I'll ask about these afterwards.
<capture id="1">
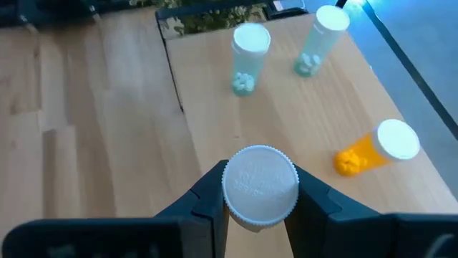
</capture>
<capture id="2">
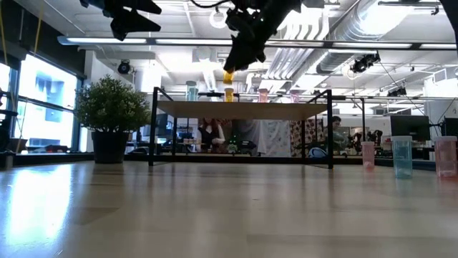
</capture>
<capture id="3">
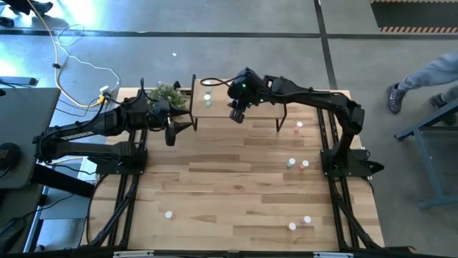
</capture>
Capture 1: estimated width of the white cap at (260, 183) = 27 millimeters
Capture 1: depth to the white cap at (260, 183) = 78 millimeters
